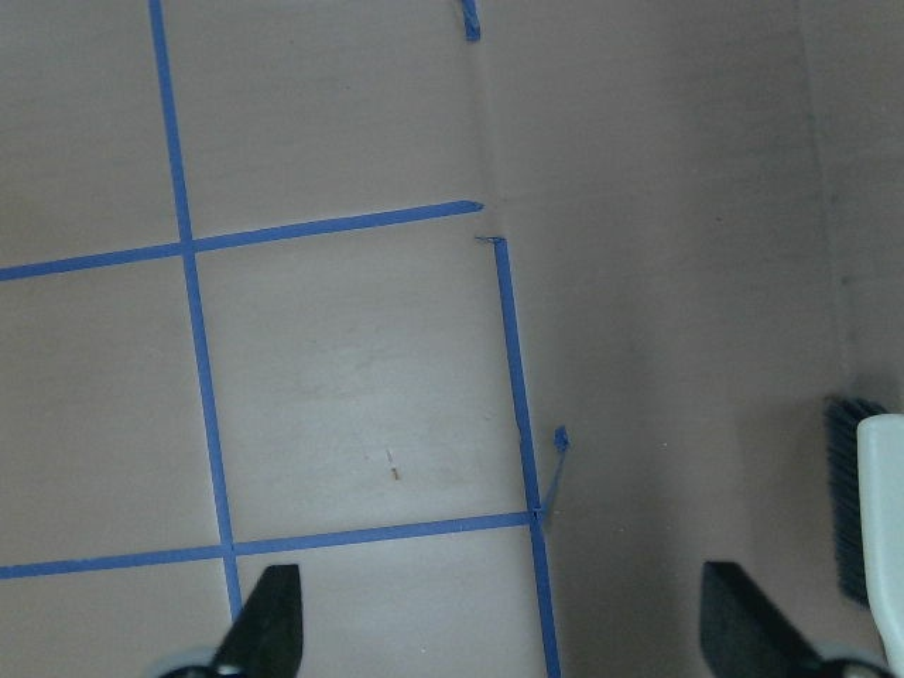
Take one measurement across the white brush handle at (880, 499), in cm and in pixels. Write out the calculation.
Actual span ≈ 15.1 cm
Edges: (880, 415), (880, 634)
Span in the image = 634 − 415 = 219 px
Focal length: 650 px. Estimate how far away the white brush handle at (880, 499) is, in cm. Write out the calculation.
Distance from the camera = focal length × actual span / span in the image = 650 × 15.1 / 219 = 44.8 cm
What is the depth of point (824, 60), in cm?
47.4
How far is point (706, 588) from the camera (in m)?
0.14
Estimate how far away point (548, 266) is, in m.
0.49
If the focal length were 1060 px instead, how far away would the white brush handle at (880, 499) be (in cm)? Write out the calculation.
Distance from the camera = focal length × actual span / span in the image = 1060 × 15.1 / 219 = 73.1 cm
